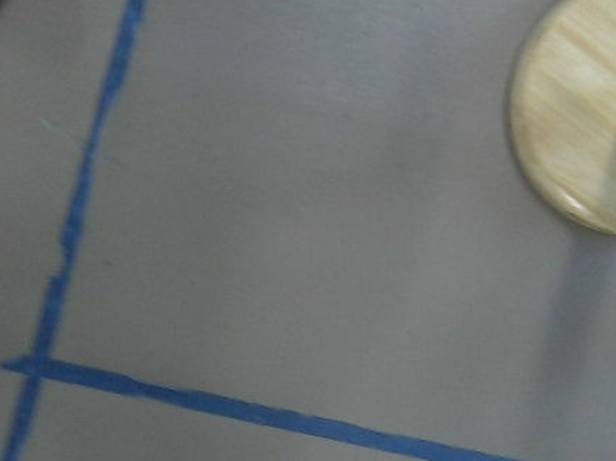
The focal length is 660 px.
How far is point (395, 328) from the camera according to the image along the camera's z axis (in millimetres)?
336

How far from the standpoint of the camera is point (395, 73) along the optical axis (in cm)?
34.2

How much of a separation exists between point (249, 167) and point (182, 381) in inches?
4.44

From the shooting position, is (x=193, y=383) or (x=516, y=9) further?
(x=516, y=9)

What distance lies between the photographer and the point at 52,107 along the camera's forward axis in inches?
12.94

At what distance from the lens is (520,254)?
1.123 feet

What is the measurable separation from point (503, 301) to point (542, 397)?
0.174 ft

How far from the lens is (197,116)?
334 millimetres

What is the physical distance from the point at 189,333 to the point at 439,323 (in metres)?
0.127

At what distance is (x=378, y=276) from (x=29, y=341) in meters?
0.177

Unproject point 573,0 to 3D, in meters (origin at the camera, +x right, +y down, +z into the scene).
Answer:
(0.133, -0.115, 0.338)

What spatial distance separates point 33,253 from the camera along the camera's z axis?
1.065 feet

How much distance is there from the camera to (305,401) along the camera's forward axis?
33.1 centimetres

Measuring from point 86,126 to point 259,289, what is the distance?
0.389ft

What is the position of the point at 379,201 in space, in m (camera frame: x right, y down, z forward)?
(0.036, -0.014, 0.338)

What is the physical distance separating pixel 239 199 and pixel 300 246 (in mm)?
39

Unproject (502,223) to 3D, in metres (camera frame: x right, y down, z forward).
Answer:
(0.100, -0.004, 0.342)

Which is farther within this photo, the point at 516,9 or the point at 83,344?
the point at 516,9

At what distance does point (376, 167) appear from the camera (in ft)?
1.112

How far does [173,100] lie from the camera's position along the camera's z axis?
0.333 meters
